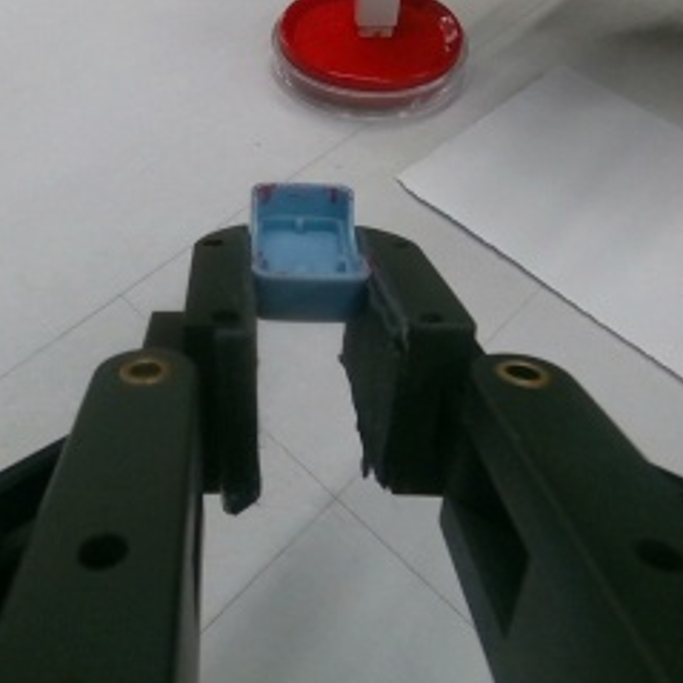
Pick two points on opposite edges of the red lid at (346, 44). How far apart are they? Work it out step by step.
Actual span ≈ 7.3 cm
Opposite edges: (281, 44), (461, 44)
Span in pixels = 461 - 281 = 180 px
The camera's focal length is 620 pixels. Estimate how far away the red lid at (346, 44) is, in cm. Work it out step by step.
Distance from the camera = focal length × actual span / span in pixels = 620 × 7.3 / 180 = 25.1 cm
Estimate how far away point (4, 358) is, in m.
0.18
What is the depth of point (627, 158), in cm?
23.1
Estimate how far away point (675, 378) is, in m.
0.18
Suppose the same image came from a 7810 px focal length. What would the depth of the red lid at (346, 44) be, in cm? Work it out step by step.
Distance from the camera = focal length × actual span / span in pixels = 7810 × 7.3 / 180 = 316.7 cm
